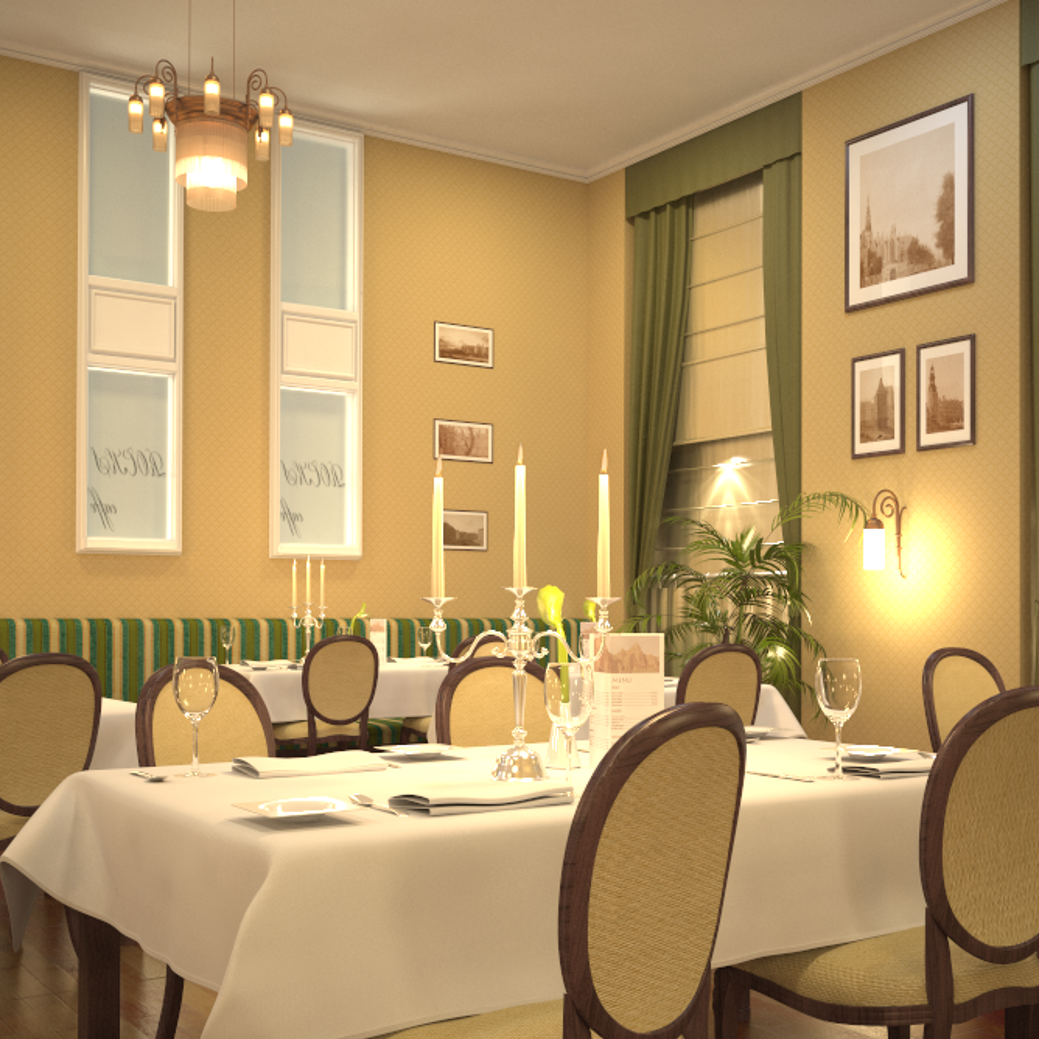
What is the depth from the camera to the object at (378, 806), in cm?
221.9
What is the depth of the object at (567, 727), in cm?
239.5
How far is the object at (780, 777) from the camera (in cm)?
266.2
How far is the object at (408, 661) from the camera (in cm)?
863.2
